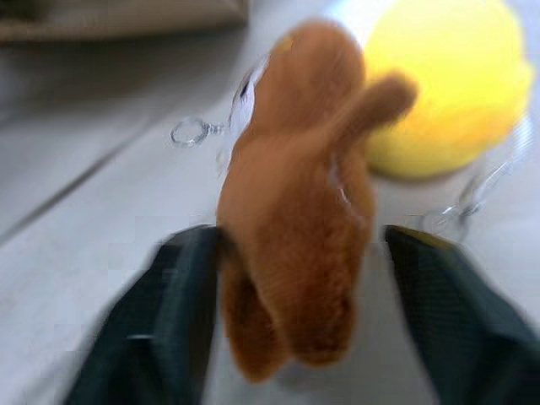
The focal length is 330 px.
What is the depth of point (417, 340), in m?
0.08
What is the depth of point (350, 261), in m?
0.07
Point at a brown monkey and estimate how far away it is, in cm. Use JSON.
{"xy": [295, 211], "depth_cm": 7.2}
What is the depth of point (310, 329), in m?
0.07
